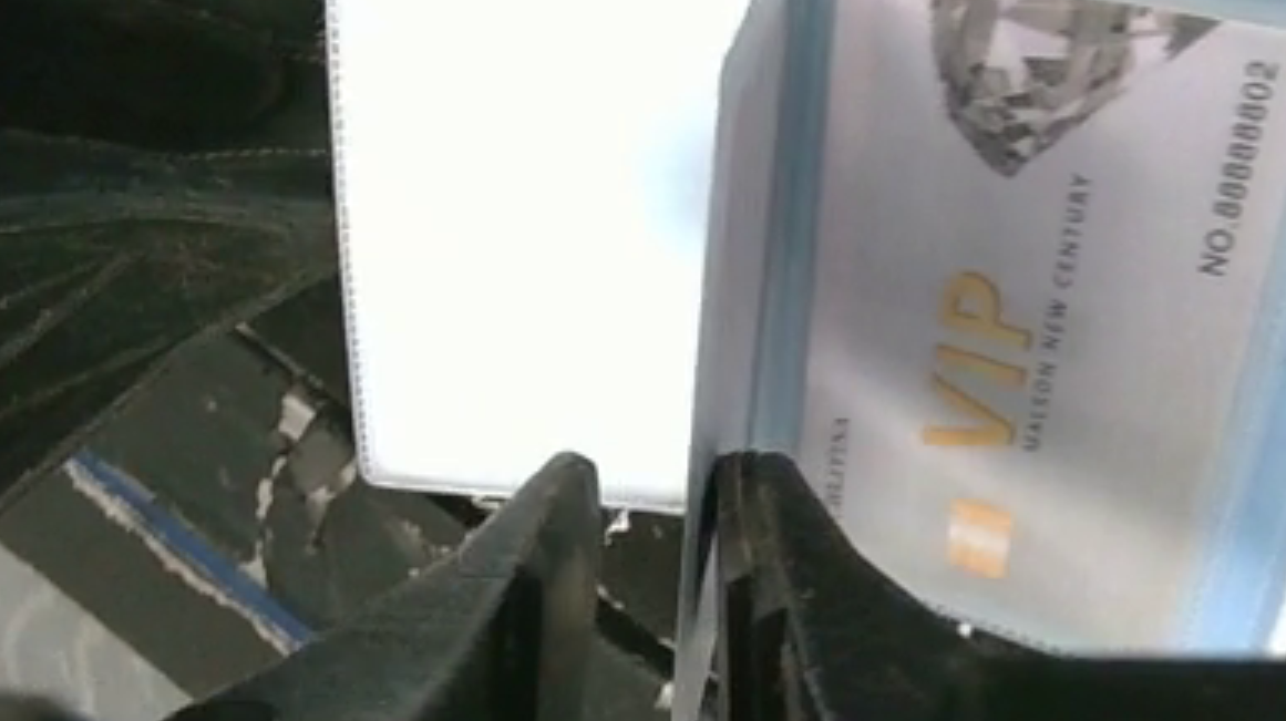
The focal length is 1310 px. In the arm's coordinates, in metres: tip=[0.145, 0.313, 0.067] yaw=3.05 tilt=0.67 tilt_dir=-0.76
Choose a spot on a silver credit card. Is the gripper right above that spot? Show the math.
Silver credit card: pixel (1051, 164)
Spot straight below the gripper: (797, 348)
Gap right in the image ≈ 0.030 m
Gap up in the image ≈ 0.032 m
Image right, in the arm's axes = (cos(yaw), sin(yaw)) = (cos(3.05), sin(3.05)) = (-0.996, 0.091)
Image up, in the arm's axes = (-sin(yaw), cos(yaw)) = (-0.091, -0.996)
Move = gap right * image right + gap up * image up = 0.030 * (-0.996, 0.091) + 0.032 * (-0.091, -0.996) = (-0.033, -0.029) m
Goal = tip + move = (0.145, 0.313) + (-0.033, -0.029) = (0.112, 0.284) m
Distance to move = sqrt((-0.033)^2 + (-0.029)^2) = 0.044 m
Lined up (within 0.02 m)? 0.044 >= 0.02, so no
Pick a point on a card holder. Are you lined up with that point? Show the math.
Card holder: pixel (1081, 21)
Spot straight below the gripper: (797, 348)
Gap right in the image ≈ 0.031 m
Gap up in the image ≈ 0.048 m
Image right, in the arm's axes = (cos(yaw), sin(yaw)) = (cos(3.05), sin(3.05)) = (-0.996, 0.091)
Image up, in the arm's axes = (-sin(yaw), cos(yaw)) = (-0.091, -0.996)
Move = gap right * image right + gap up * image up = 0.031 * (-0.996, 0.091) + 0.048 * (-0.091, -0.996) = (-0.035, -0.045) m
Goal = tip + move = (0.145, 0.313) + (-0.035, -0.045) = (0.110, 0.268) m
Distance to move = sqrt((-0.035)^2 + (-0.045)^2) = 0.057 m
Lined up (within 0.02 m)? 0.057 >= 0.02, so no
